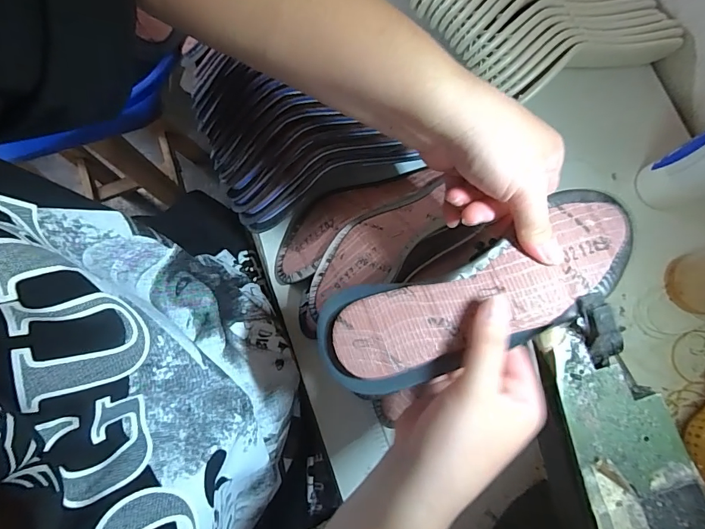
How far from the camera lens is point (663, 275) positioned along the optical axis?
0.454m

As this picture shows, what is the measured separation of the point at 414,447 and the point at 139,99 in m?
0.531

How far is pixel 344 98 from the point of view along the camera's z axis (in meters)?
0.248

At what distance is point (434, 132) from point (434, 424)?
0.552 ft

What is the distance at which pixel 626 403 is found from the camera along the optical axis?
0.851 ft

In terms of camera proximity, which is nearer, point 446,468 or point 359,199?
point 446,468

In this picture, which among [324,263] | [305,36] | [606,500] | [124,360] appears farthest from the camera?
[324,263]

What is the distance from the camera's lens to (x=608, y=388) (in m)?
0.261

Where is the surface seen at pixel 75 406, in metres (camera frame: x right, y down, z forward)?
(-0.129, 0.066, 0.192)

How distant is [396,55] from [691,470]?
29.9 cm

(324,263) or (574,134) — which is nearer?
(324,263)

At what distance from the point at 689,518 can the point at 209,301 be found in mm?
340

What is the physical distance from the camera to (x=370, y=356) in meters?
0.268

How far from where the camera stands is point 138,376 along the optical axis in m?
0.208

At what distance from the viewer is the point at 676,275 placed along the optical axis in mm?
443

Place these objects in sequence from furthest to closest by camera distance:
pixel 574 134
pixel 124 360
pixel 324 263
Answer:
1. pixel 574 134
2. pixel 324 263
3. pixel 124 360

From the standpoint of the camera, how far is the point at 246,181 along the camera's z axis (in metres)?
0.446

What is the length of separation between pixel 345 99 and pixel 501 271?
0.479 feet

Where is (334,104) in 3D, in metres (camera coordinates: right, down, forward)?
(-0.011, -0.100, 0.259)

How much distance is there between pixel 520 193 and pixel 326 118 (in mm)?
274

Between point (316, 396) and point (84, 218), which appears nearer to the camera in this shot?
point (84, 218)

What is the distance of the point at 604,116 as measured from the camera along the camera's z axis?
0.499m

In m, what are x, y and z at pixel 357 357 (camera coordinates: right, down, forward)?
(0.003, 0.061, 0.268)
